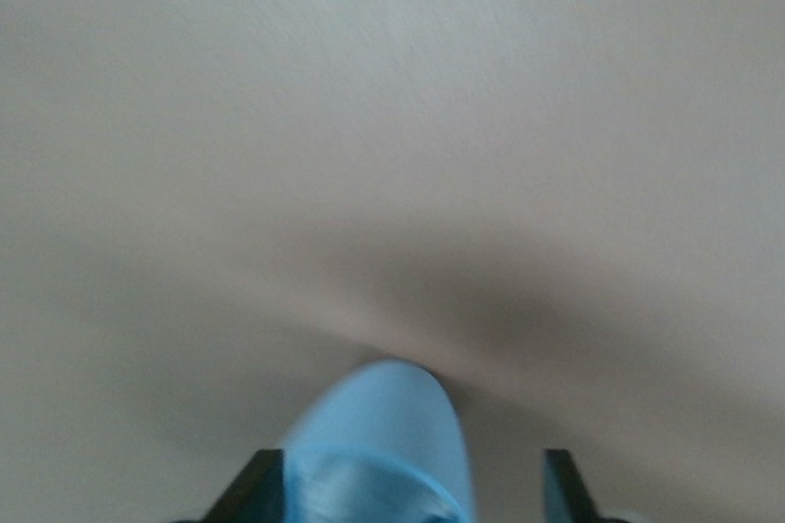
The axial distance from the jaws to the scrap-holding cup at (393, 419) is 0.029 m.
